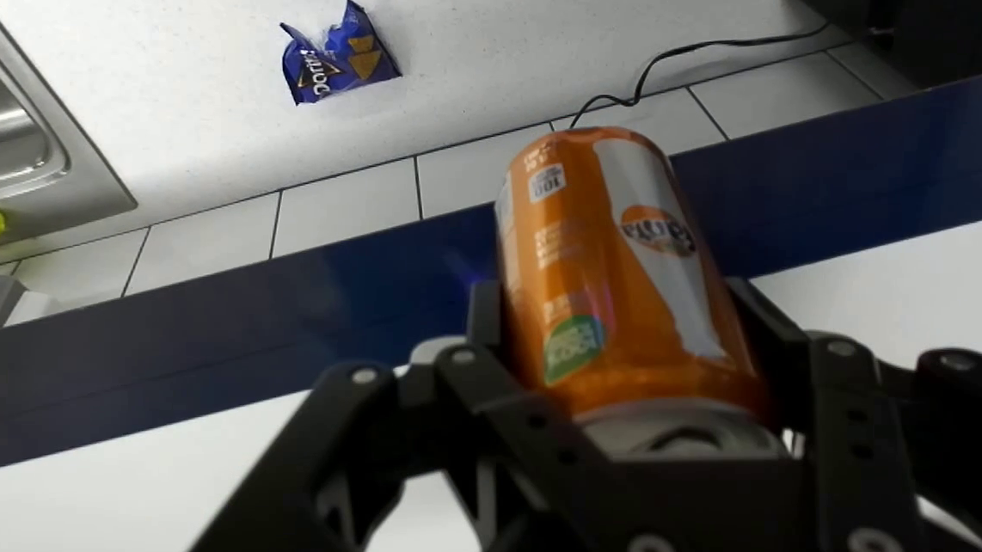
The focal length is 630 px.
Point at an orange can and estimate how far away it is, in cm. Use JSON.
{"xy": [624, 328], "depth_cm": 12.6}
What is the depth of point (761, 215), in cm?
22.6
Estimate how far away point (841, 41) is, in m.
0.90
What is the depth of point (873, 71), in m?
0.85
